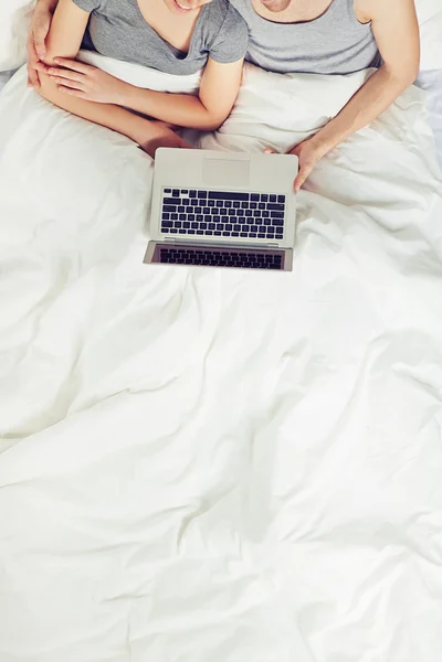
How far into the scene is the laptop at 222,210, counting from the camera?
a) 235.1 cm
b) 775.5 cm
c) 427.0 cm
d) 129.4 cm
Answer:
a)
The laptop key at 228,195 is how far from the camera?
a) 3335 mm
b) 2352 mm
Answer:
b)
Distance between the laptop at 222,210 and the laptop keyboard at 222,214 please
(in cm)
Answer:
1.0 cm
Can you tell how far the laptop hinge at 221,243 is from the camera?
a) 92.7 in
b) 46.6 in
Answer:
a)
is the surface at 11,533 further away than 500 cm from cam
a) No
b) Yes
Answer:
a)
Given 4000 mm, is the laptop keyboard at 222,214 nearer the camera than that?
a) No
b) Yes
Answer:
b)
